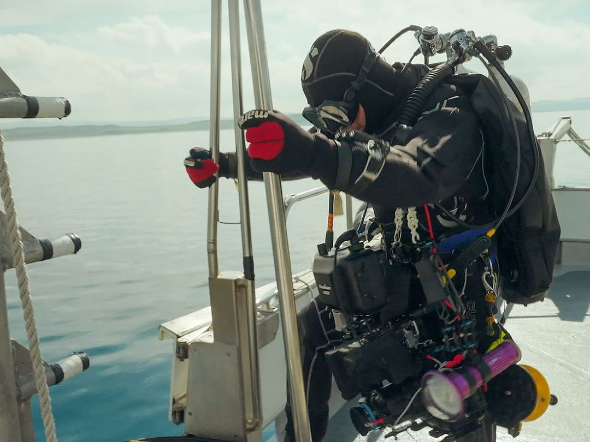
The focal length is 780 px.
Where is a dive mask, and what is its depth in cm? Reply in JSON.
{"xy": [341, 108], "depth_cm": 196.3}
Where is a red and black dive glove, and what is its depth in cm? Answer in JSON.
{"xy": [277, 142], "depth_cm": 157.5}
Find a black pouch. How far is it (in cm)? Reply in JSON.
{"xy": [352, 281], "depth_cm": 200.7}
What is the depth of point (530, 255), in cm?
218.9
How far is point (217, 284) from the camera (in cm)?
197.2
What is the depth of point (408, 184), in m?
1.747
